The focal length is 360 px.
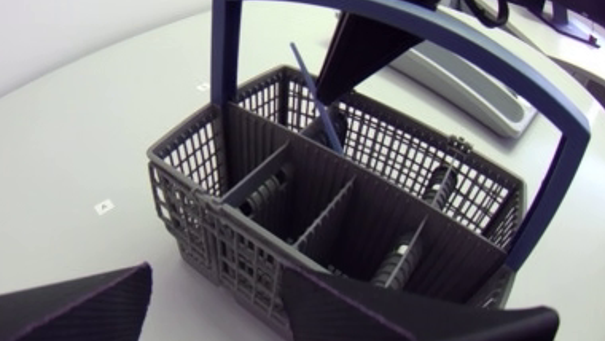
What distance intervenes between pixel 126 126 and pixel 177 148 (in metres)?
0.22

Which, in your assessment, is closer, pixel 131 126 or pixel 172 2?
pixel 131 126

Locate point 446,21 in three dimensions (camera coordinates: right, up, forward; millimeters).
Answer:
(70, 67, 148)

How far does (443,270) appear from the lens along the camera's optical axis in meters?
0.22

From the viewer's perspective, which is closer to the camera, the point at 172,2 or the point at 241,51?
the point at 241,51

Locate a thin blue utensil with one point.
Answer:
[311,85]

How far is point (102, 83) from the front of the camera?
1.573 ft

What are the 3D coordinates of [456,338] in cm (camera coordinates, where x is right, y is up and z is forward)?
(2.3, -2.3, 4.5)

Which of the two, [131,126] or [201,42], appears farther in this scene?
[201,42]

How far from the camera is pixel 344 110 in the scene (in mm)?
285

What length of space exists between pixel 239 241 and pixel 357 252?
0.317 feet

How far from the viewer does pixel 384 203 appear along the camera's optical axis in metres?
0.23

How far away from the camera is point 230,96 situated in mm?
249

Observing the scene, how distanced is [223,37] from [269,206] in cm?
11.3

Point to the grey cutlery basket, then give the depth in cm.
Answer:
(249, 247), 20.3 cm

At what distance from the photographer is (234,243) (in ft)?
0.68

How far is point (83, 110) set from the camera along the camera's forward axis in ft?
1.40

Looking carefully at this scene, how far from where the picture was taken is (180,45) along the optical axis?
1.896 ft

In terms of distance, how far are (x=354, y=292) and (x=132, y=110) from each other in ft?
1.44
